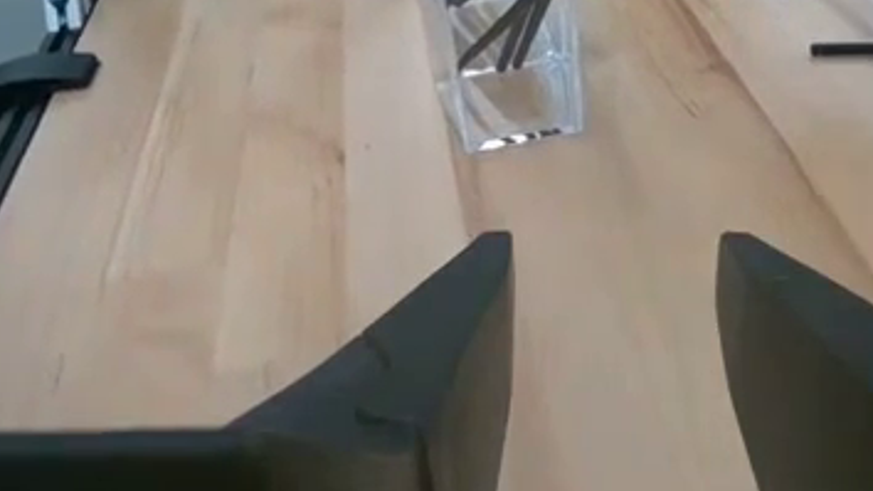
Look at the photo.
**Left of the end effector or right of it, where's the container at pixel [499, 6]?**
left

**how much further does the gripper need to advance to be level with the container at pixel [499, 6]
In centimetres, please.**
23.7 cm

